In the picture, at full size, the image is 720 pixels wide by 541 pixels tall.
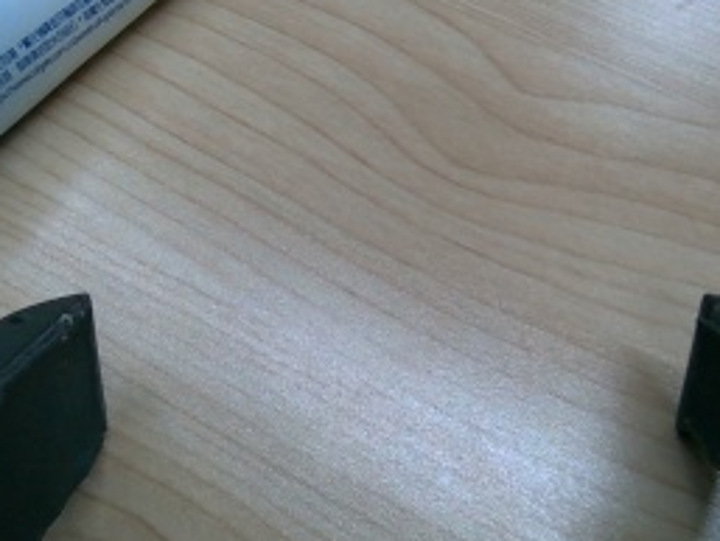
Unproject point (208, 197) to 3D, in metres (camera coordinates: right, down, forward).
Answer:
(-0.029, -0.014, 0.117)

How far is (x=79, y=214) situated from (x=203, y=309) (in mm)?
33

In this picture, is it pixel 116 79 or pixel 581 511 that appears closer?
pixel 581 511

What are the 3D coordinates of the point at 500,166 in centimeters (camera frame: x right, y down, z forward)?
(2.8, -2.1, 12.3)

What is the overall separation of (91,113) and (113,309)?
4.7cm

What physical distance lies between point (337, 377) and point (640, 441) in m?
0.050

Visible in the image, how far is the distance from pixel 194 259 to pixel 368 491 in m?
0.051

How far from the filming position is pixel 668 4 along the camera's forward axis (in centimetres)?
14.6

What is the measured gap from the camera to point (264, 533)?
0.090 m

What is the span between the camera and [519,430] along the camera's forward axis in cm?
9.9

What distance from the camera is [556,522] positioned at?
0.303 ft

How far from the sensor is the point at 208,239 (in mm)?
113

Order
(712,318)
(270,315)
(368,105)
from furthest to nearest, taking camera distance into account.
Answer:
1. (368,105)
2. (270,315)
3. (712,318)

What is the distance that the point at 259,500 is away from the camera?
0.092m

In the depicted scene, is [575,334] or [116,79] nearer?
[575,334]

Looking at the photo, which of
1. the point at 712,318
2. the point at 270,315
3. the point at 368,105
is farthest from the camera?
the point at 368,105

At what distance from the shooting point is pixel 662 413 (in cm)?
10.1

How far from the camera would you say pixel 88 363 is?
7.9 centimetres

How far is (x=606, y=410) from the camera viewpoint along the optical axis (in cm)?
10.1

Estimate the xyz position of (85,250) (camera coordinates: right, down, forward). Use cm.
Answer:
(-5.1, -0.4, 11.1)

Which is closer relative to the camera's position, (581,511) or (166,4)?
(581,511)

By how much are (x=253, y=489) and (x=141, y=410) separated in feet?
0.075

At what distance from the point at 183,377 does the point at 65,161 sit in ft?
0.176
